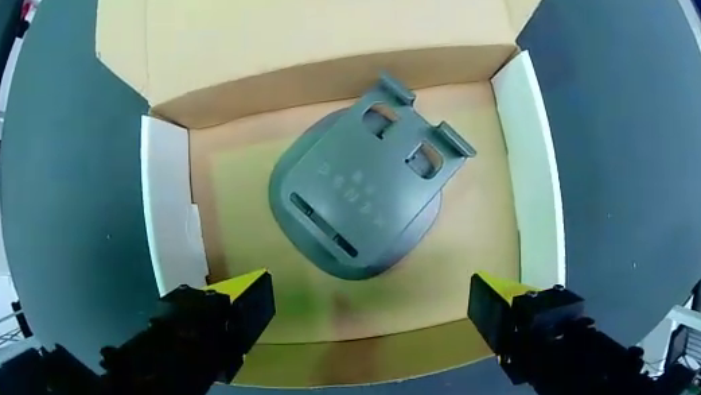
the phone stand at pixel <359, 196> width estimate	0.091 m
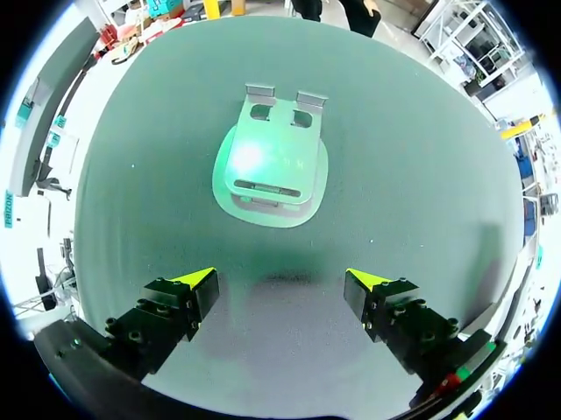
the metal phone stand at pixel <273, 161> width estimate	0.083 m
